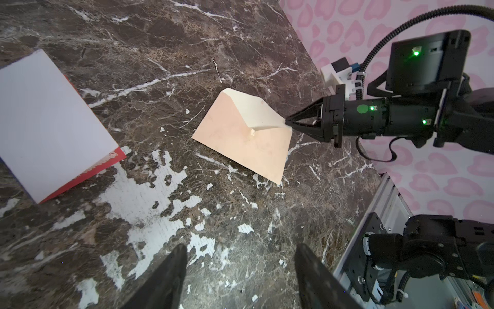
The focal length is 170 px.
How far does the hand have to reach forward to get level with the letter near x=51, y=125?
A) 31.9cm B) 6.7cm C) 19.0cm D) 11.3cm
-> D
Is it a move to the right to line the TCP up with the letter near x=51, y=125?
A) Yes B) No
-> B
